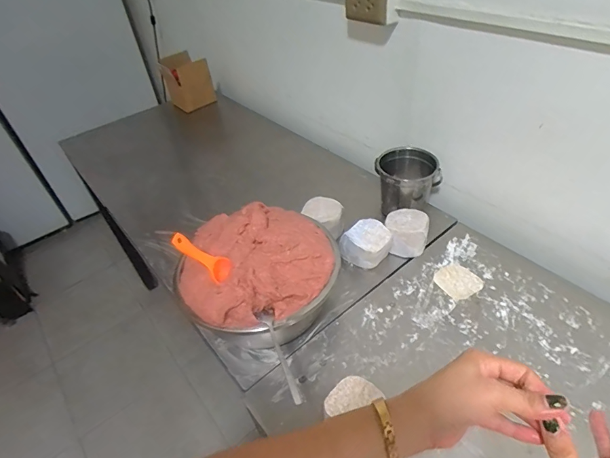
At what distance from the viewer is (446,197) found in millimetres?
914

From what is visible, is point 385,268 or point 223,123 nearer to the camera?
point 385,268

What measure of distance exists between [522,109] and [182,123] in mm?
1177

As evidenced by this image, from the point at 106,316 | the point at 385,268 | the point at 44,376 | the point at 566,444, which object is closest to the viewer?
the point at 566,444

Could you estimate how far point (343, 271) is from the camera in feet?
2.694

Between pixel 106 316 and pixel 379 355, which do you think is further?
pixel 106 316

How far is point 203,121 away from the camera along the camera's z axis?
4.902 ft

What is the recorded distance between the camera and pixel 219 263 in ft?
1.987

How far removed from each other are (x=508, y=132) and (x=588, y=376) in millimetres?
448

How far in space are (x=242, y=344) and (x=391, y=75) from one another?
68.8 centimetres

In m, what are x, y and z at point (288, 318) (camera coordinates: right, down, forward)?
(-0.026, 0.138, 0.595)

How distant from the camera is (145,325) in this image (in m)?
1.801

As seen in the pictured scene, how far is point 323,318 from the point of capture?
73.2 centimetres

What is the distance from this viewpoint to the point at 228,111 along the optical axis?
146.5 cm

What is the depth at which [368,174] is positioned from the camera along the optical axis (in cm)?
102.9

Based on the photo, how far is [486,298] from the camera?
0.729 metres

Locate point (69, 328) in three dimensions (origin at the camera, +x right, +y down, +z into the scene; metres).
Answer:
(-1.105, 0.467, 1.833)

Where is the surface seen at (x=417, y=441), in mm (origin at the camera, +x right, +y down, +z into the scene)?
(89, 167, 299)

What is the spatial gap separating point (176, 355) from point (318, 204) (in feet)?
4.092

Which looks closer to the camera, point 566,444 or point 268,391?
point 566,444

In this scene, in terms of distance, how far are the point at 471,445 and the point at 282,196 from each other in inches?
29.77

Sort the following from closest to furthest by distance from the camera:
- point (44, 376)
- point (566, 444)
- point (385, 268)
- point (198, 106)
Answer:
point (566, 444)
point (385, 268)
point (198, 106)
point (44, 376)

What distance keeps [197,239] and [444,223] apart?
0.562m
